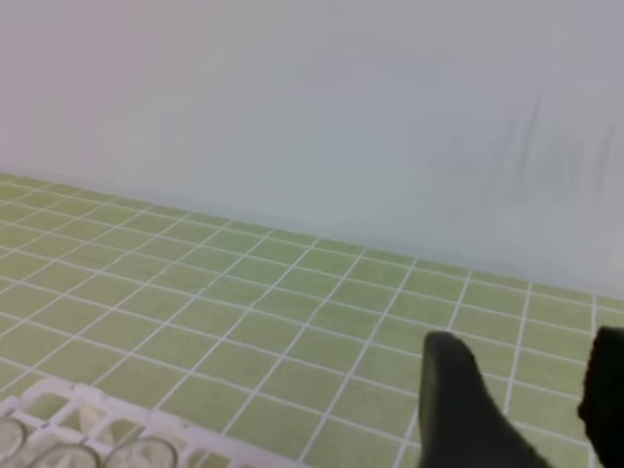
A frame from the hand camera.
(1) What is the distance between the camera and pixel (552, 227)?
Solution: That's 48.5 centimetres.
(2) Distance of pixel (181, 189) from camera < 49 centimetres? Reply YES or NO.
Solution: NO
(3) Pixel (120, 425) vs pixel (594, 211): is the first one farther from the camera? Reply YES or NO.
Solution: NO
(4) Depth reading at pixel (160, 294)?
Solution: Close to 47.3 centimetres.
